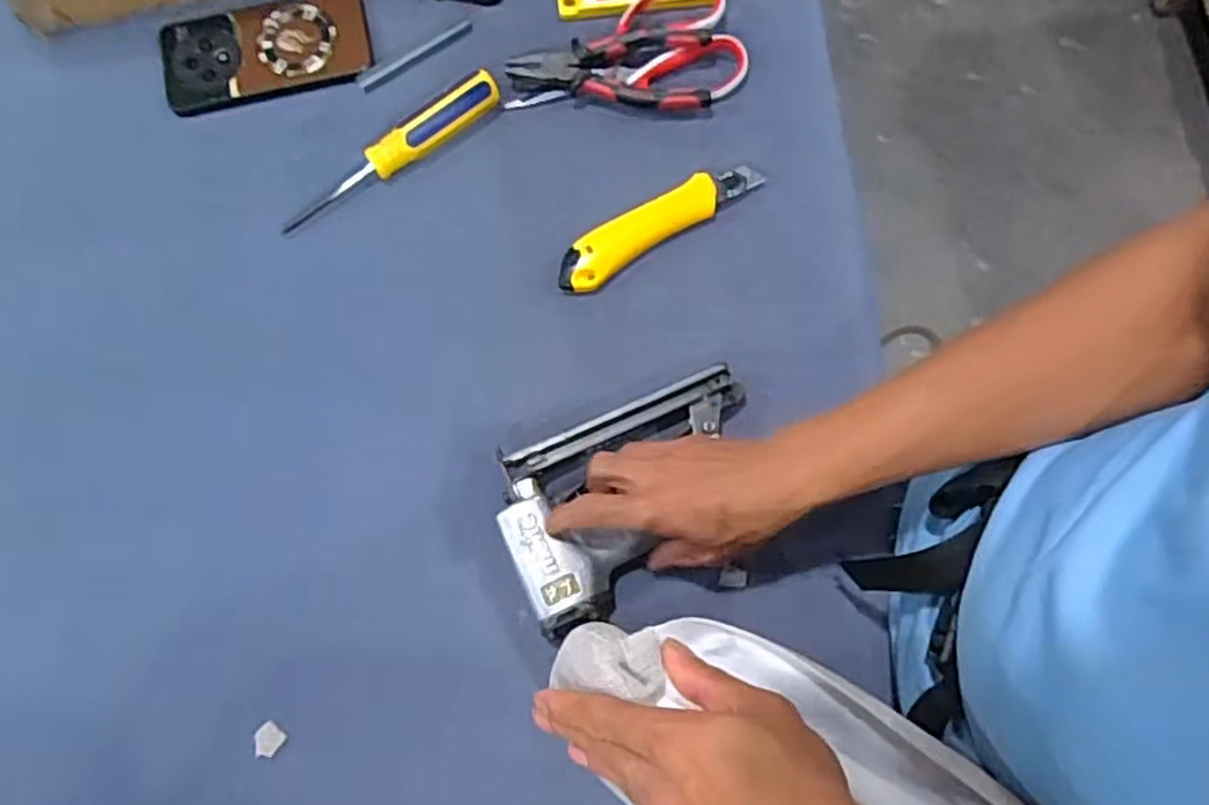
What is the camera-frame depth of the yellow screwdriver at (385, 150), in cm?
58.6
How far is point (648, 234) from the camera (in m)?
0.580
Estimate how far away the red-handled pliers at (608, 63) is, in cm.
60.1
